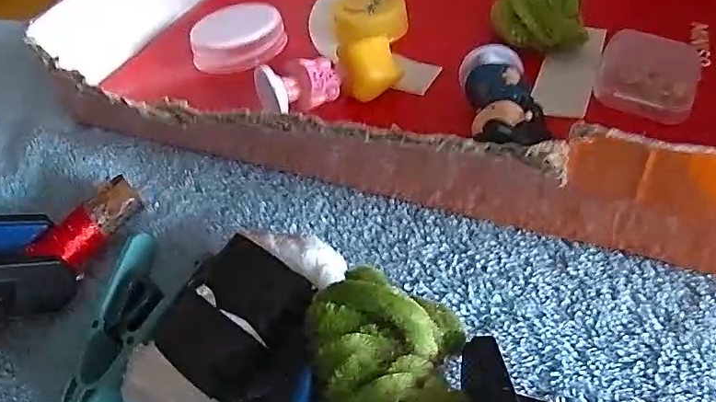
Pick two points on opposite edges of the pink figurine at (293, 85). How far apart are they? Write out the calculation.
Actual size: about 2.7 cm
Edge pixels: (257, 90), (340, 80)
Size in the image = sqrt((340 - 257)^2 + (90 - 80)^2) = 84 px
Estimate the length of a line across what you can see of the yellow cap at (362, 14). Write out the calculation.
Actual size: about 2.8 cm
Edge pixels: (333, 15), (406, 14)
Size in the image = sqrt((406 - 333)^2 + (15 - 14)^2) = 73 px
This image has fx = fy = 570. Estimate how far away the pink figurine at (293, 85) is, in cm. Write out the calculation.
Distance from the camera = focal length * actual size / size in the image = 570 * 2.7 / 84 = 18.3 cm
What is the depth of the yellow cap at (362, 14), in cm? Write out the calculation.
Distance from the camera = focal length * actual size / size in the image = 570 * 2.8 / 73 = 21.9 cm
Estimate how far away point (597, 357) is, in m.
0.13
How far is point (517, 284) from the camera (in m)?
0.14
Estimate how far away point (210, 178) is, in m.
0.18
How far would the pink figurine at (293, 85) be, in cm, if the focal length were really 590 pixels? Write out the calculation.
Distance from the camera = focal length * actual size / size in the image = 590 * 2.7 / 84 = 19.0 cm
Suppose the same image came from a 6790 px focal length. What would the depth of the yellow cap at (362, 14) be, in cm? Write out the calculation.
Distance from the camera = focal length * actual size / size in the image = 6790 * 2.8 / 73 = 260.4 cm
